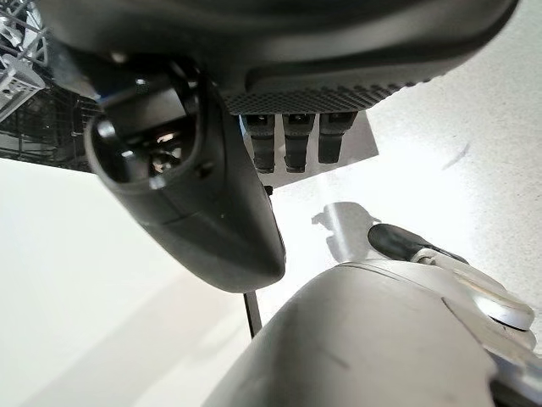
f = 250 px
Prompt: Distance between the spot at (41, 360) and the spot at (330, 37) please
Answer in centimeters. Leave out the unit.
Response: 44.5

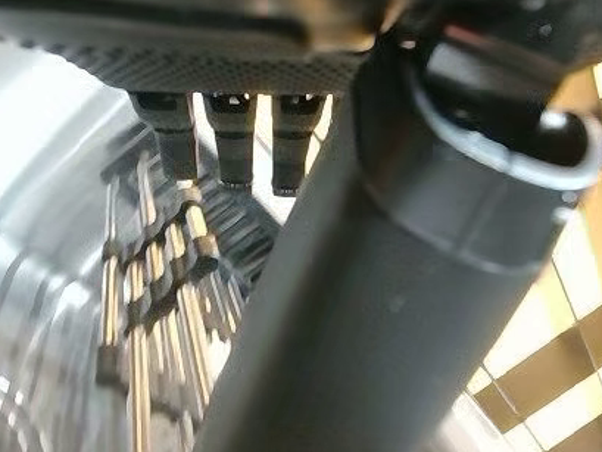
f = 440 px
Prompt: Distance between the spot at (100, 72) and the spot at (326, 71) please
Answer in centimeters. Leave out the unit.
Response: 3.8

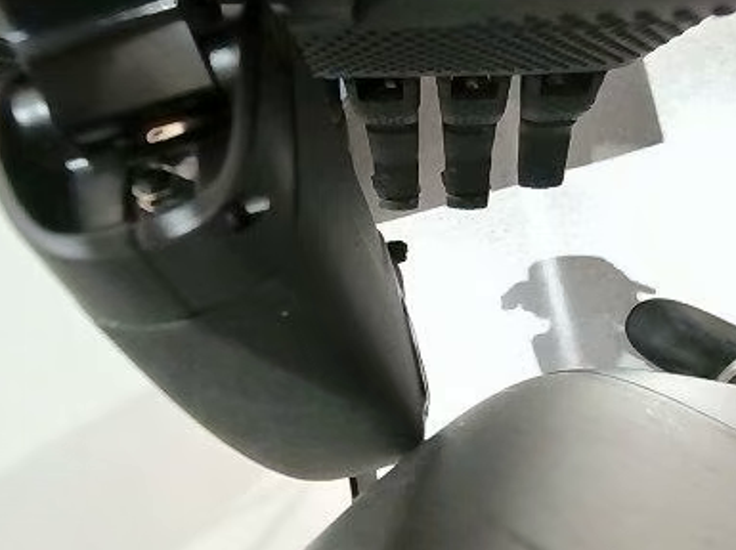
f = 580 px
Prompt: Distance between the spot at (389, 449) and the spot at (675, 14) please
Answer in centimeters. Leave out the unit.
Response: 6.7

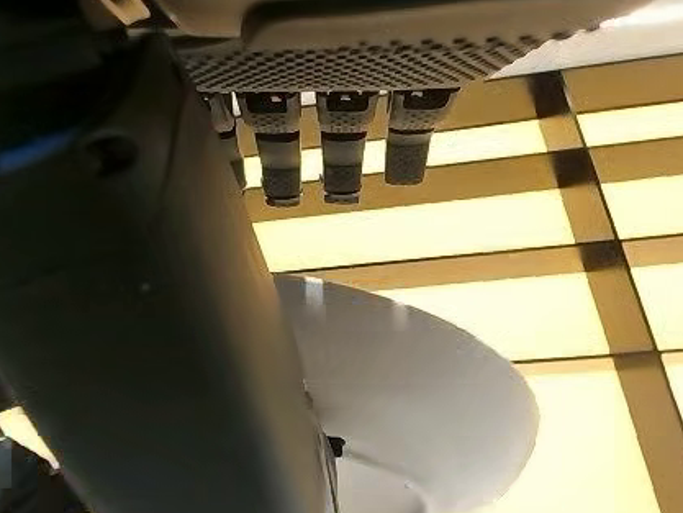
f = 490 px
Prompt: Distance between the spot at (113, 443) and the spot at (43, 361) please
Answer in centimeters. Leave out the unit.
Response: 1.8

